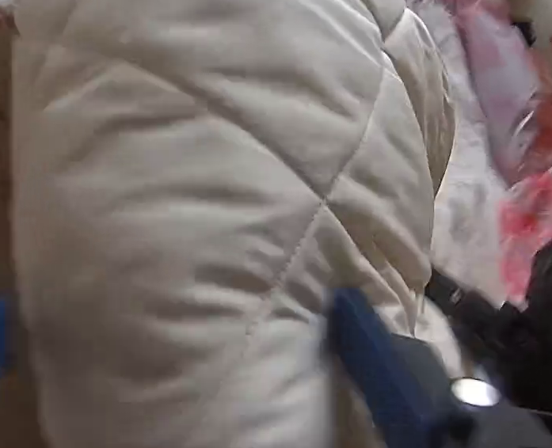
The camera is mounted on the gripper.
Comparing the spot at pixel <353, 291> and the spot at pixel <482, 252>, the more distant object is the spot at pixel <482, 252>.
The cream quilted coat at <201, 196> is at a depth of 11.3 cm.
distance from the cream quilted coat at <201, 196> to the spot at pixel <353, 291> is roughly 4.5 cm
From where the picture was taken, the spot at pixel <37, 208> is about 11.7 cm away.
